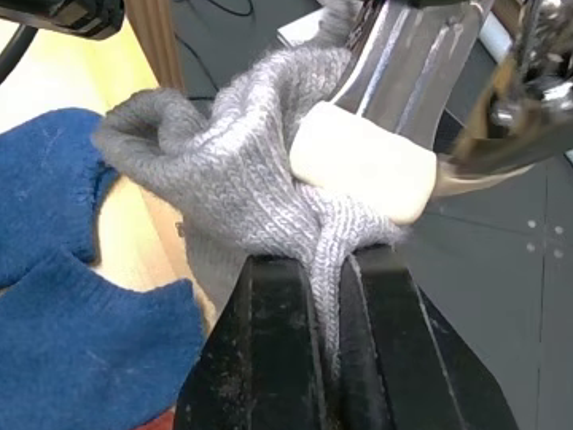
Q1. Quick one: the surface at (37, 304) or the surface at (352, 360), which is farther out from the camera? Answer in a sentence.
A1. Of the two, the surface at (352, 360) and the surface at (37, 304), the farther is the surface at (37, 304).

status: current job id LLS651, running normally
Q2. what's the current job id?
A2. it's LLS651

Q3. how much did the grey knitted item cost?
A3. i can't tell what it cost from a photo.

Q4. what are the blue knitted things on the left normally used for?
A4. they look like socks, which are worn on the feet to keep them warm and comfy.

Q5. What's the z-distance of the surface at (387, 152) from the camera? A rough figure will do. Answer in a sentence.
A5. From where the picture was taken, the surface at (387, 152) is about 0.09m away.

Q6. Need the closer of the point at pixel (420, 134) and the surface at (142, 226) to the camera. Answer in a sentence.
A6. Of the point at pixel (420, 134) and the surface at (142, 226), the camera is closer to the point at pixel (420, 134).

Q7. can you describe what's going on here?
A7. a dark gripper is pinching a grey knitted item, with a metallic mechanism with a cream-coloured pad right beside it. blue knitted items lie on a light wooden surface to the left, and there's a dark grey floor or panel with some cables in the background.

